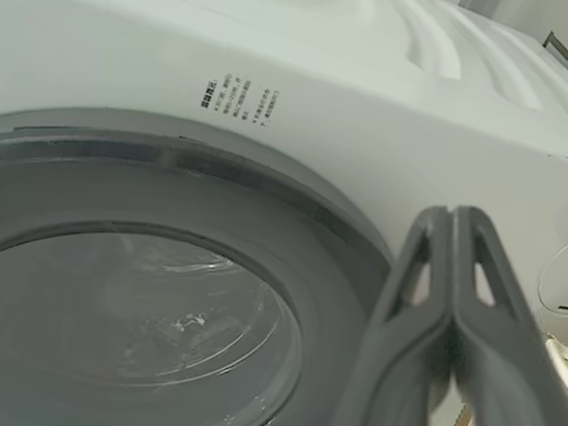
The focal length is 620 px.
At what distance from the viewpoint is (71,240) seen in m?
0.517

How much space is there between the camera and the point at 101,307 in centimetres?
57.7

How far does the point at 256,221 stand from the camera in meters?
0.453

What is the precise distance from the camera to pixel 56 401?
64.5 cm

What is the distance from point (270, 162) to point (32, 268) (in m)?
0.220

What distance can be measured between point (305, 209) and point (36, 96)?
0.186 m

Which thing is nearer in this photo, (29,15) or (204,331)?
(29,15)

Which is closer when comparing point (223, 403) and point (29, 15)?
point (29, 15)

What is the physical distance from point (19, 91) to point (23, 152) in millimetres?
58

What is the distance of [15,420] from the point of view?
2.077 ft

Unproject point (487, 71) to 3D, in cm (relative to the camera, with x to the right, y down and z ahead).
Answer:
(19.5, -14.2, 58.5)

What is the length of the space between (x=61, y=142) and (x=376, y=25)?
29.5 cm

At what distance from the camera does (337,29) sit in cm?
51.0

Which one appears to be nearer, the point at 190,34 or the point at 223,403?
the point at 190,34

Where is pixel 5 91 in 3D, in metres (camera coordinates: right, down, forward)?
(-0.174, -0.079, 0.445)

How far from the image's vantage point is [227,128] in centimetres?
45.4

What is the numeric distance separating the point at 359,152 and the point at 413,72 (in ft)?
0.308

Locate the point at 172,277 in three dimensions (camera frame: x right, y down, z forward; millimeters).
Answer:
(-91, 52, 557)

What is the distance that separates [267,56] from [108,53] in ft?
0.324

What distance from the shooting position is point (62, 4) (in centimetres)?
41.5

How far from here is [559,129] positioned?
1.692 feet
